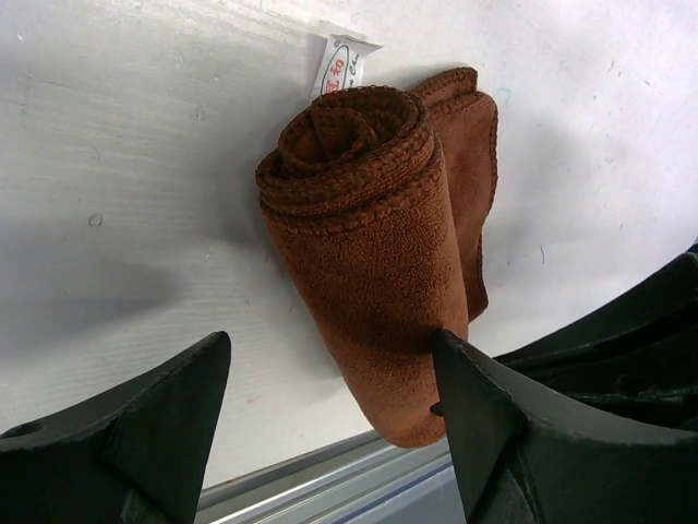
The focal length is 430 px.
### How far off is point column 121, row 45 from whoever took this picture? I need it in meters. Use a full sentence.
The depth of point column 121, row 45 is 0.117 meters.

### How far off is point column 93, row 304 from whoever took this picture? I need it in meters. Use a full sentence.
The depth of point column 93, row 304 is 0.144 meters.

### How far off is point column 201, row 193 from whoever took this picture? I need it in meters. Use a full sentence.
The depth of point column 201, row 193 is 0.149 meters.

### How far off is point column 80, row 289 from whoever took this picture? I need it in meters. Use a full sentence.
The depth of point column 80, row 289 is 0.139 meters.

### How far off is point column 57, row 302 from whoever took this picture? I need it in meters. Use a full sentence.
The depth of point column 57, row 302 is 0.137 meters.

### How far off is point column 135, row 319 from whoever took this picture? I need it in meters. Use a full sentence.
The depth of point column 135, row 319 is 0.156 meters.

### Tell me the distance from the viewpoint to point column 576, row 215. I need it in meters. Use a full sentence.
Along the camera's viewing axis, point column 576, row 215 is 0.334 meters out.

